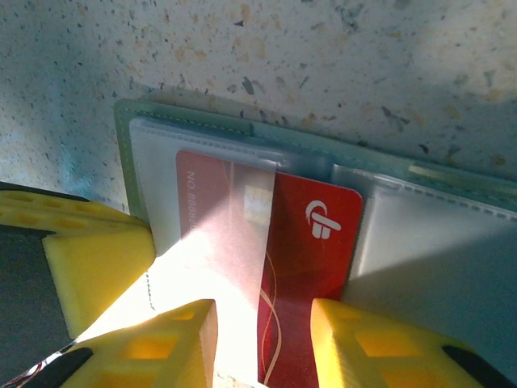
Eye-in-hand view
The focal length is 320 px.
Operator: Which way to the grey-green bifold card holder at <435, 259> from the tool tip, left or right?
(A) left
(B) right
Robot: B
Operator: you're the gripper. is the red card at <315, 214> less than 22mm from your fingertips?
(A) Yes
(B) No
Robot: B
